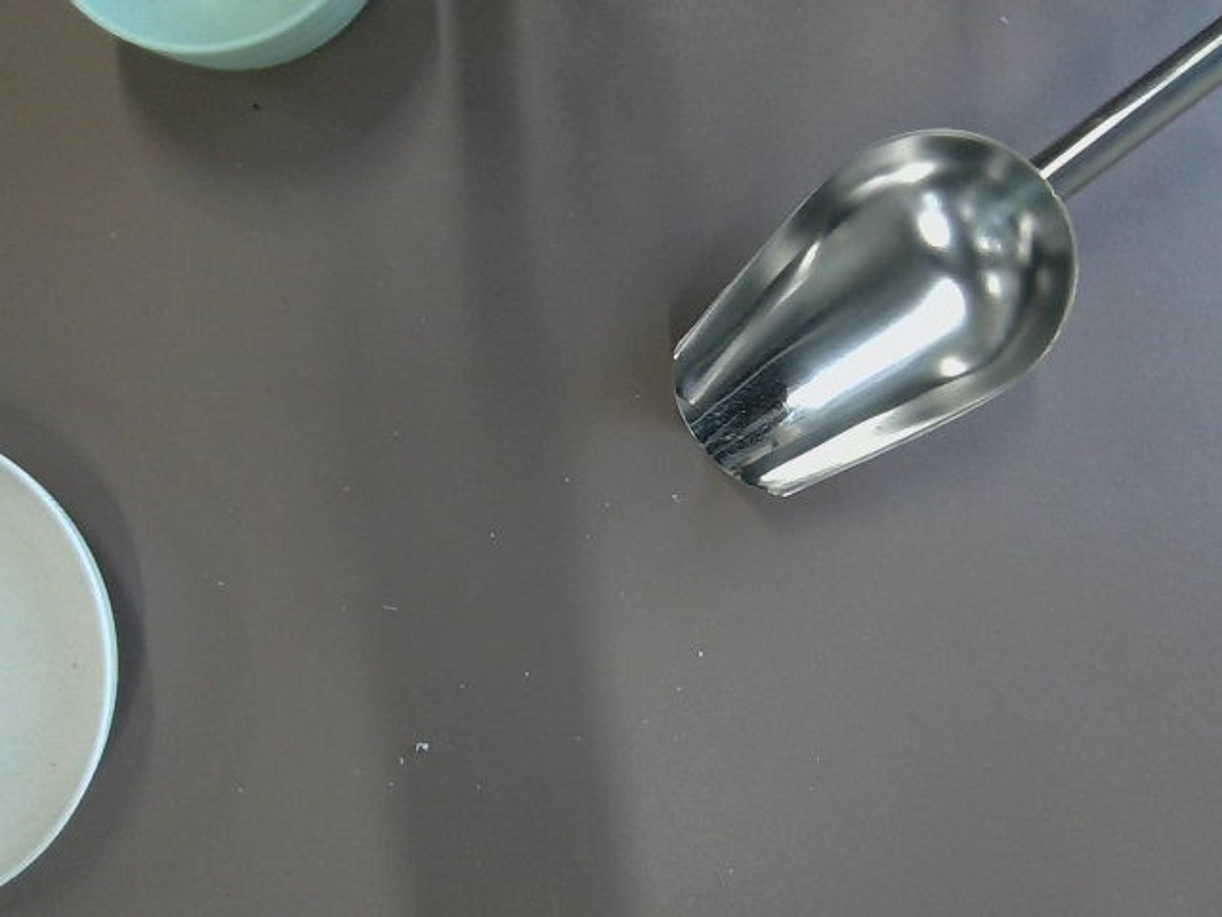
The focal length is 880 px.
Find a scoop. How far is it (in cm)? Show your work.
Position in the image: (877, 337)
Edge pixels: (903, 136), (1033, 363)
Apparent size = √((1033 - 903)² + (363 - 136)²) = 262 px
Physical size ≈ 9.1 cm
Depth = focal length · physical size / apparent size = 880 · 9.1 / 262 = 30.6 cm
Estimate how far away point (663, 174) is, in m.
0.353
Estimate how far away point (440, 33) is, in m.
0.359
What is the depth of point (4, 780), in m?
0.366
